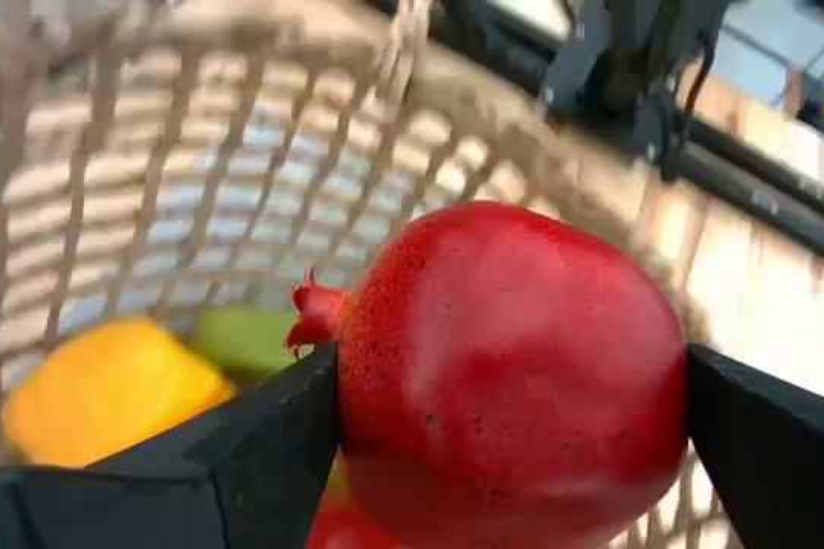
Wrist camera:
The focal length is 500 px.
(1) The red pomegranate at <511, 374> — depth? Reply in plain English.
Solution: The distance from the camera to the red pomegranate at <511, 374> is 8.5 centimeters.
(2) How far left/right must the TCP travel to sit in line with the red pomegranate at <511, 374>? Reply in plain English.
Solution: The side offset from the fingertips to the red pomegranate at <511, 374> works out to 0.4 centimeters to the left.
